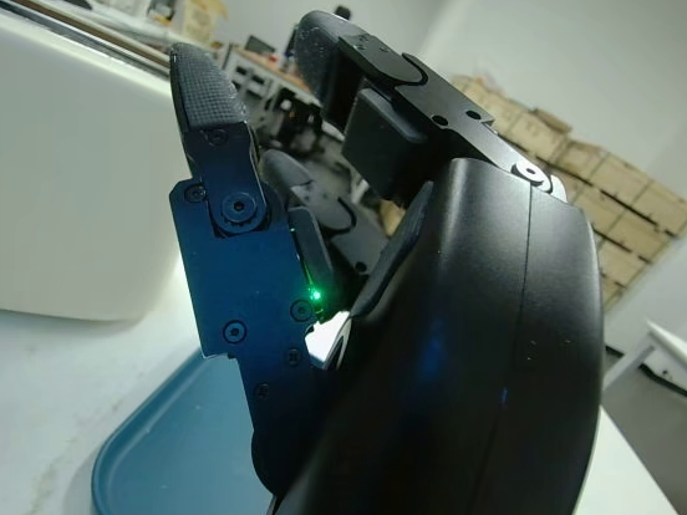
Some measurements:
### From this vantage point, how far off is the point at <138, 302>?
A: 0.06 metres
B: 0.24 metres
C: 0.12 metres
B: 0.24 metres

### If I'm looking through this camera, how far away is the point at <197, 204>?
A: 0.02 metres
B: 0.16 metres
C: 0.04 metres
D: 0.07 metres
D: 0.07 metres

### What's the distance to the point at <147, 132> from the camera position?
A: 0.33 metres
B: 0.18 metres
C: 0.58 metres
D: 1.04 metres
B: 0.18 metres

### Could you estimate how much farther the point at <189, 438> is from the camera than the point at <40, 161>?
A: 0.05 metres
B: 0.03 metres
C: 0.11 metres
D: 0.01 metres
B: 0.03 metres

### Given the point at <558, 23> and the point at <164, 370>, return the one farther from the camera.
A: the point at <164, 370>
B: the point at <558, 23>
B: the point at <558, 23>

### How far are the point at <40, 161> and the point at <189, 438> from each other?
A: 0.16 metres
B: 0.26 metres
A: 0.16 metres

